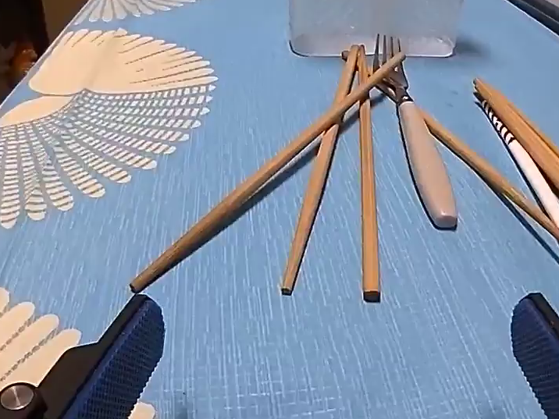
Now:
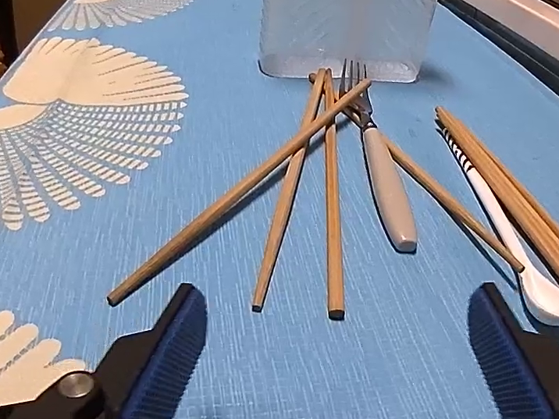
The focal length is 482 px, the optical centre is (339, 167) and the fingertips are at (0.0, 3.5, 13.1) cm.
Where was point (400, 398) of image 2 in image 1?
[439, 383]
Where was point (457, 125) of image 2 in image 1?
[497, 96]
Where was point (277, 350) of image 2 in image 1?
[307, 335]
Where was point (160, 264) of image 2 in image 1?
[185, 248]
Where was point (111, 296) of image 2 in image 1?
[134, 283]
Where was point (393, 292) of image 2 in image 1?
[432, 269]
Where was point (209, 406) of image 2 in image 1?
[233, 396]
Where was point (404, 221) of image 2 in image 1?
[444, 196]
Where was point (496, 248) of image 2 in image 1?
[540, 221]
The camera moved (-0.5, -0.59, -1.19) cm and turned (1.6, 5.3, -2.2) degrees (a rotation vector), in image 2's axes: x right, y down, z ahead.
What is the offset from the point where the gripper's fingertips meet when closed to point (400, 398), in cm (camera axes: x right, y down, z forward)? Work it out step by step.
In image 1: (439, 383)
Lens distortion: too large to triangulate
Depth by eye ≈ 16.2 cm
Right of the camera ≈ 2.2 cm
Down from the camera ≈ 8.5 cm
Offset = (right, down, depth) - fingertips = (2.2, 8.5, 16.2) - (0.0, 3.5, 13.1) = (2.2, 5.0, 3.1) cm
Between the fingers? no
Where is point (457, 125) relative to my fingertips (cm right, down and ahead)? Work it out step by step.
In image 1: (497, 96)
Lens distortion: small
Corrected for the turn = (497, 96) rotated by (-1.6, -5.3, 2.2) degrees = (451, 116)
Disparity in y = 116 - 125 = -9 px, too small to triangulate
Depth by eye ≈ 34.0 cm
Right of the camera ≈ 8.5 cm
Down from the camera ≈ -3.1 cm
Offset = (right, down, depth) - fingertips = (8.5, -3.1, 34.0) - (0.0, 3.5, 13.1) = (8.5, -6.6, 20.9) cm
Between the fingers? no
